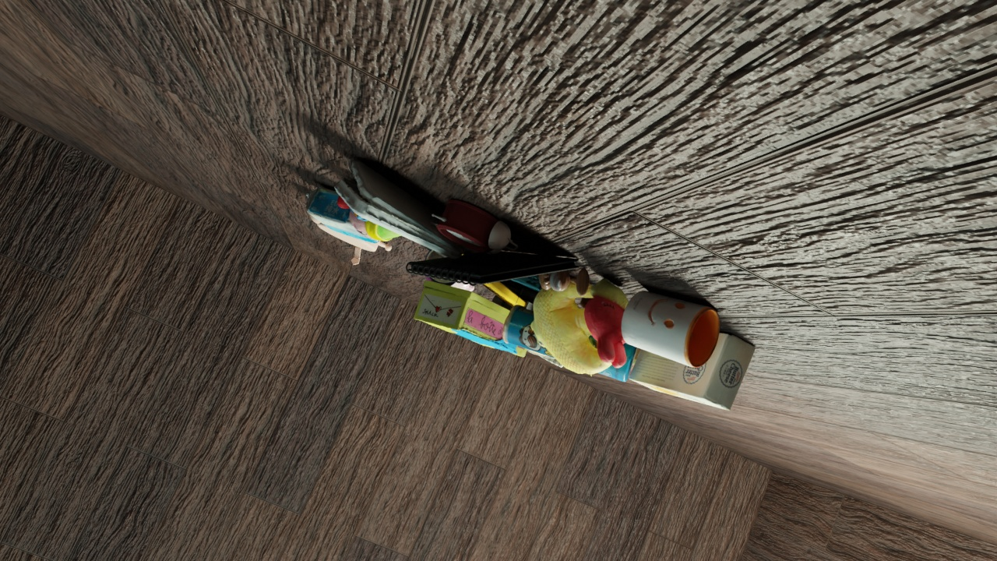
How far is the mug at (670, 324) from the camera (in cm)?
96.8
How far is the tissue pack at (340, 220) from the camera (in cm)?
129.2
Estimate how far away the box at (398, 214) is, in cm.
103.1
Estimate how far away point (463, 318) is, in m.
1.311
